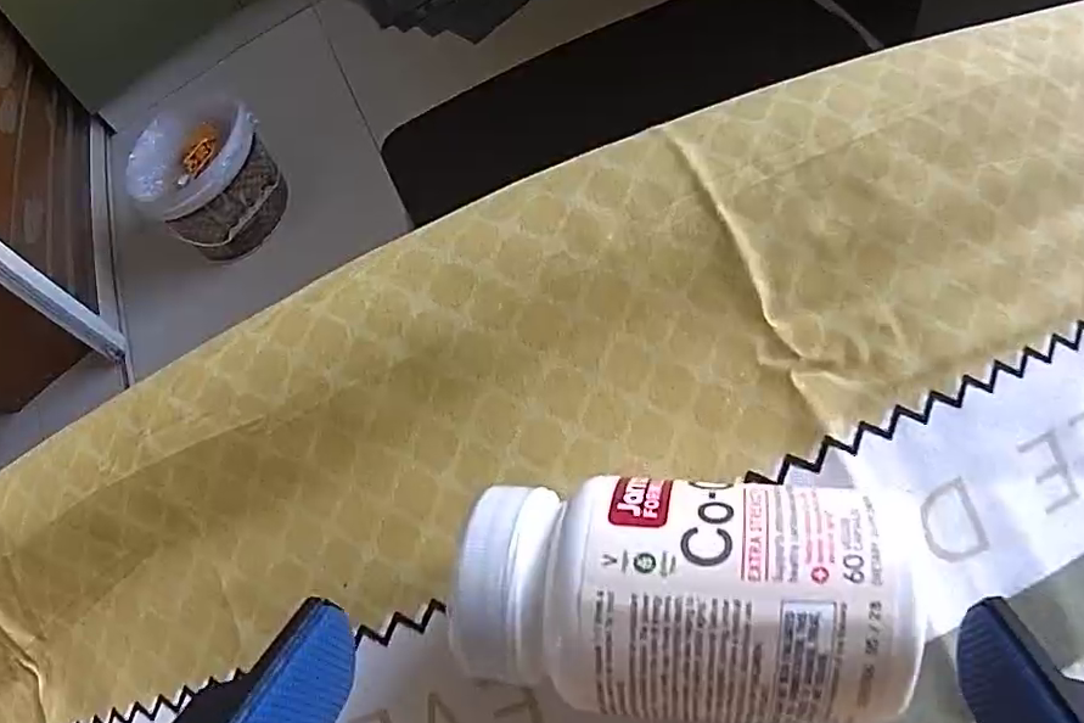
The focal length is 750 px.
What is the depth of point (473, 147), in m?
1.120
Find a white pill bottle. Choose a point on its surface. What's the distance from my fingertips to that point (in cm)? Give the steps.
Where the fingertips would meet: pixel (652, 596), depth ≈ 13.1 cm
White pill bottle: pixel (644, 595), depth ≈ 12.0 cm
Forward = object depth − fingertip depth = 12.0 − 13.1 = -1.1 cm
Right of the fingertips ≈ -0.1 cm
Down from the fingertips ≈ -0.3 cm
Total distance = √(forward² + right² + down²) = √((-1.1)² + (-0.1)² + (-0.3)²) = 1.1 cm
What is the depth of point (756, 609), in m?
0.118
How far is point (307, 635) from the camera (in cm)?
9.9
